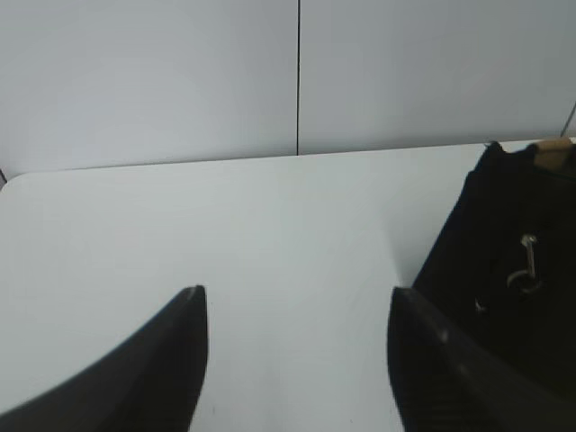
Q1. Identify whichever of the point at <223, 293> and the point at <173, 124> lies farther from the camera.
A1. the point at <173, 124>

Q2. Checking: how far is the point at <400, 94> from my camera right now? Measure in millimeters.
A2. roughly 581 mm

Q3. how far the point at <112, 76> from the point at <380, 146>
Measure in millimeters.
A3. roughly 362 mm

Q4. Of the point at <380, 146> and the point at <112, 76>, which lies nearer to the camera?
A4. the point at <112, 76>

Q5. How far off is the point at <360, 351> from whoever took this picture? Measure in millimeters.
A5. roughly 394 mm

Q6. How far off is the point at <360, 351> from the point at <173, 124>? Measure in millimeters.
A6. roughly 362 mm

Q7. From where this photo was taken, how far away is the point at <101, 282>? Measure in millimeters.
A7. roughly 459 mm

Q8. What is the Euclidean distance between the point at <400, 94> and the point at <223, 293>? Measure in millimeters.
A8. roughly 342 mm

